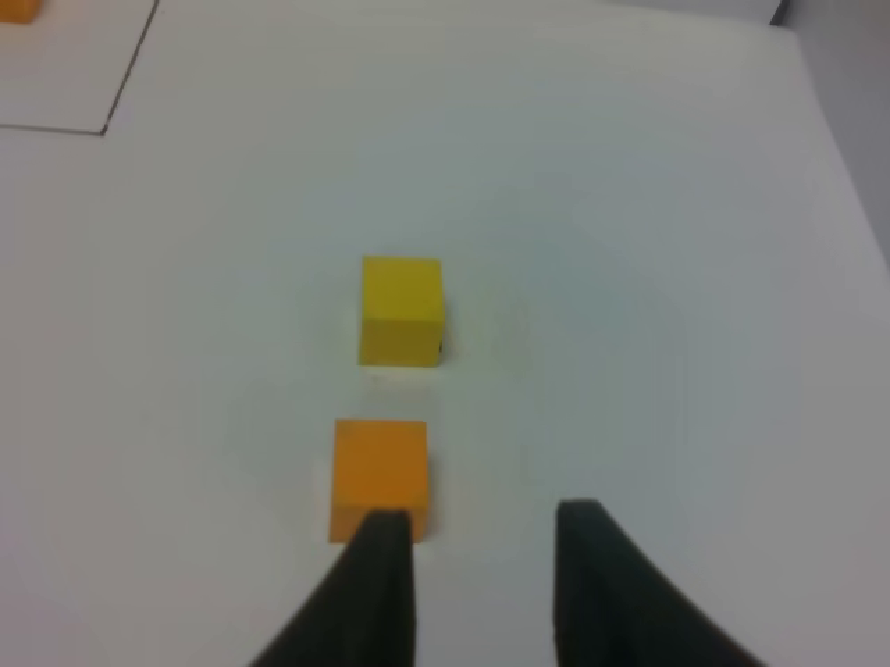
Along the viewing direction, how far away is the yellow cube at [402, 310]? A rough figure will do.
The yellow cube at [402, 310] sits 40 cm from the camera.
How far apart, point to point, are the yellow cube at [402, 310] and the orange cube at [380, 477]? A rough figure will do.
The Euclidean distance from the yellow cube at [402, 310] to the orange cube at [380, 477] measures 9 cm.
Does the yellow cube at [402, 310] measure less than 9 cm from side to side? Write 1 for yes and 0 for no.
1
